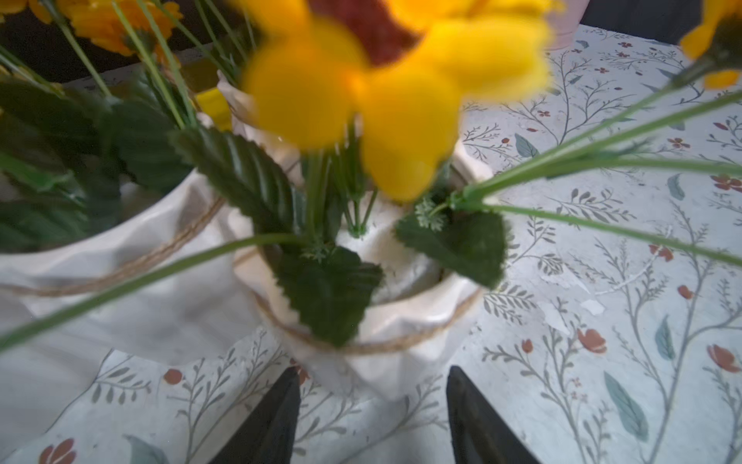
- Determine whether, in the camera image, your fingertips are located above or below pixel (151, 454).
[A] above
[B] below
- A
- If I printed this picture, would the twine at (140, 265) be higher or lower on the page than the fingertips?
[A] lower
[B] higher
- B
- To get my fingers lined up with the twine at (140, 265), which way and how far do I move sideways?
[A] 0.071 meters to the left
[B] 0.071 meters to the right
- A
